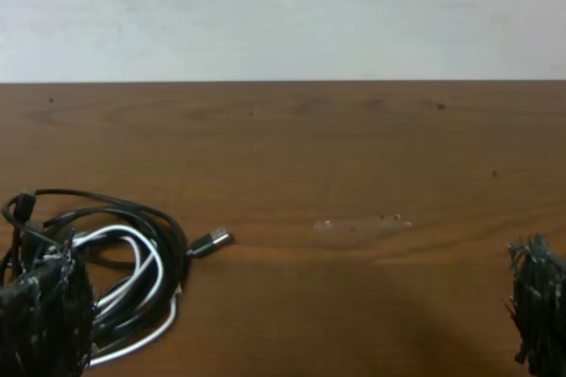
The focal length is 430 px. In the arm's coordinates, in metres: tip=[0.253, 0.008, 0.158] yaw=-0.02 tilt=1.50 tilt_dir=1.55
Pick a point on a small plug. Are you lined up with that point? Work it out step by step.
Small plug: pixel (215, 240)
Spot straight below the gripper: below the image
Offset right in the image ≈ -0.067 m
Offset up in the image ≈ 0.186 m
Image right, in the arm's axes = (cos(yaw), sin(yaw)) = (cos(-0.02), sin(-0.02)) = (1.000, -0.020)
Image up, in the arm's axes = (-sin(yaw), cos(yaw)) = (0.020, 1.000)
Move = offset right × image right + offset up × image up = -0.067 × (1.000, -0.020) + 0.186 × (0.020, 1.000) = (-0.063, 0.187) m
New position = tip + move = (0.253, 0.008) + (-0.063, 0.187) = (0.190, 0.195) m
Distance to move = √((-0.063)² + 0.187²) = 0.197 m
Lined up (within 0.02 m)? 0.197 ≥ 0.02, so no
